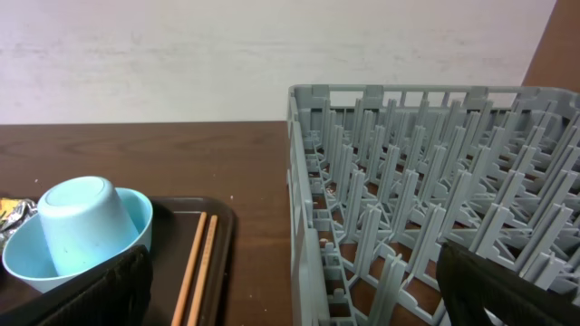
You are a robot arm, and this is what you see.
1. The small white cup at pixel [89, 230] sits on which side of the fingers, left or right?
left
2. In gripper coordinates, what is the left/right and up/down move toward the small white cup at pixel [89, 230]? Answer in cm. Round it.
17 centimetres to the left; 8 centimetres down
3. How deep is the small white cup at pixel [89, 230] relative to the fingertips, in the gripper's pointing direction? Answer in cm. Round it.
13 centimetres
